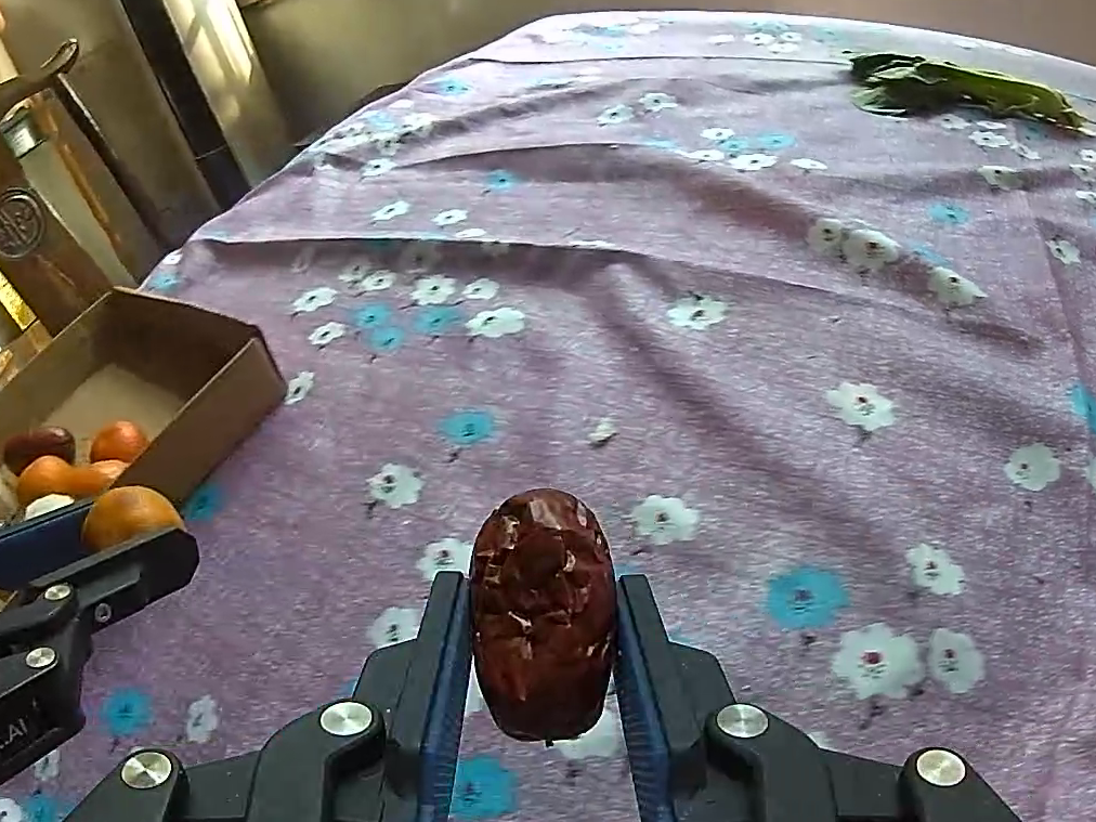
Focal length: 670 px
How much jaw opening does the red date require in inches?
0.9

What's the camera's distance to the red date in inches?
4.0

